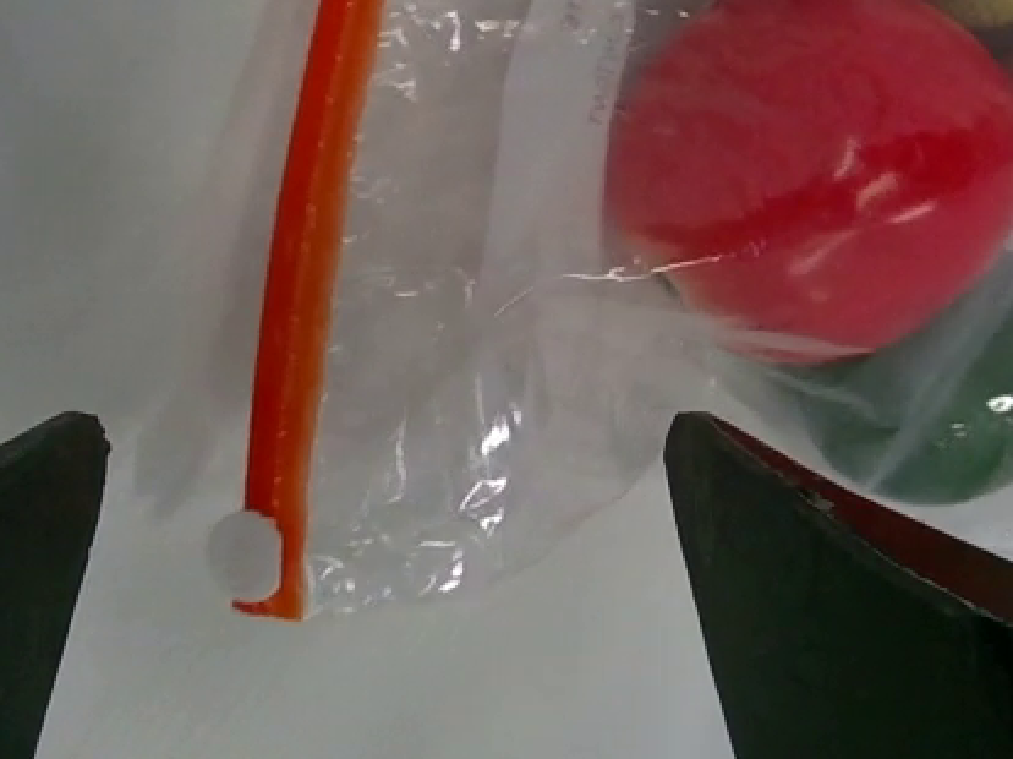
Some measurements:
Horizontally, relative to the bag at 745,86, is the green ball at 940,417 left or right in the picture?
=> Right.
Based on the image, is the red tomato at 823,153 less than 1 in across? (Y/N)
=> N.
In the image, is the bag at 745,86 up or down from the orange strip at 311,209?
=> Up.
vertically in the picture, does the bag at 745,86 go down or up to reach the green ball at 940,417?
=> Down.
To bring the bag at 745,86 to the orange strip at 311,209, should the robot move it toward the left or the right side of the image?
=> Left.
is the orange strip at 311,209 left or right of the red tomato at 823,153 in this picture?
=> Left.
